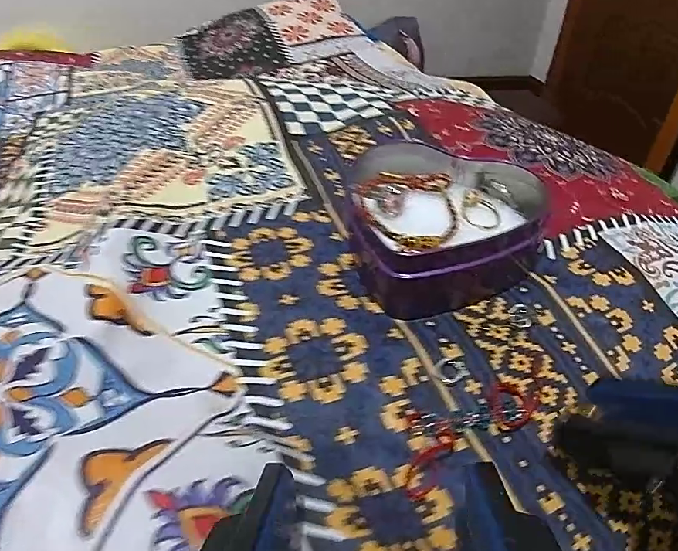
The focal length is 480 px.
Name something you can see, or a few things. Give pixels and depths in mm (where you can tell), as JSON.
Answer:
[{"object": "patchwork bedspread", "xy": [72, 323], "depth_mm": 173}, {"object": "purple heart-shaped tin", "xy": [462, 269], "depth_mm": 188}, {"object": "red thread bracelet", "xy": [431, 455]}]

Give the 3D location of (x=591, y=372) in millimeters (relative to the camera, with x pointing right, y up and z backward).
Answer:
(104, -37, -173)

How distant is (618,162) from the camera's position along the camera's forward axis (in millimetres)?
322

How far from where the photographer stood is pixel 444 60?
179.5cm

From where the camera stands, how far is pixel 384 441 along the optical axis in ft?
0.514

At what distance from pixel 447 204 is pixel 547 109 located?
80.52 inches

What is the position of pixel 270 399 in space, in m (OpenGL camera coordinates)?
(-0.026, -0.045, -0.171)

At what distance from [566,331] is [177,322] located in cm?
17.0

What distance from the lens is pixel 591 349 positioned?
0.596 ft

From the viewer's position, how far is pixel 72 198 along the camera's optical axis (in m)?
0.271

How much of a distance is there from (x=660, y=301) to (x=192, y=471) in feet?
0.708

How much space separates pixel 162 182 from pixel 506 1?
77.77 inches

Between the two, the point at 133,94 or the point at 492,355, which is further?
the point at 133,94

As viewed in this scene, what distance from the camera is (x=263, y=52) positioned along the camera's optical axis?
0.646 metres

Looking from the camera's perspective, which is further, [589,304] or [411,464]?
[589,304]

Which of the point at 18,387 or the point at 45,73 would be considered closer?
the point at 18,387

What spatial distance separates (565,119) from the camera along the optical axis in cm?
188.6

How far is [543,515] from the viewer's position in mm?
128
